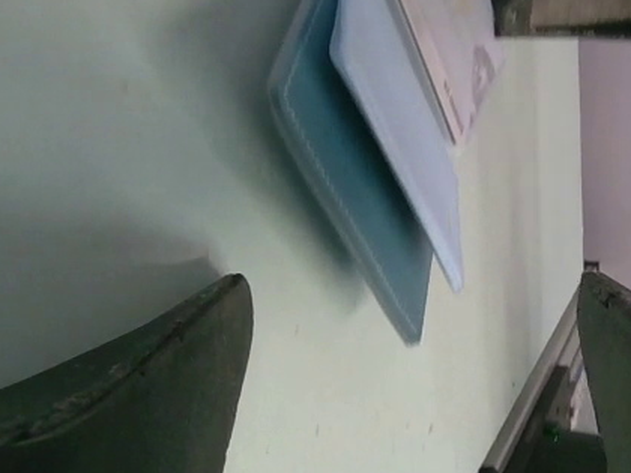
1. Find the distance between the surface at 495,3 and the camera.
246 mm.
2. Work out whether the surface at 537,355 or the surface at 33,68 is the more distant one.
The surface at 537,355.
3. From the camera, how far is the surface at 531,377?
422 mm.
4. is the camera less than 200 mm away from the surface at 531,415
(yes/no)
No.
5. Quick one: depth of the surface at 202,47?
149 mm.
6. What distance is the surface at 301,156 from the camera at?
144 mm.
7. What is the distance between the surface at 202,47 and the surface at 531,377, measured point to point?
350 mm.
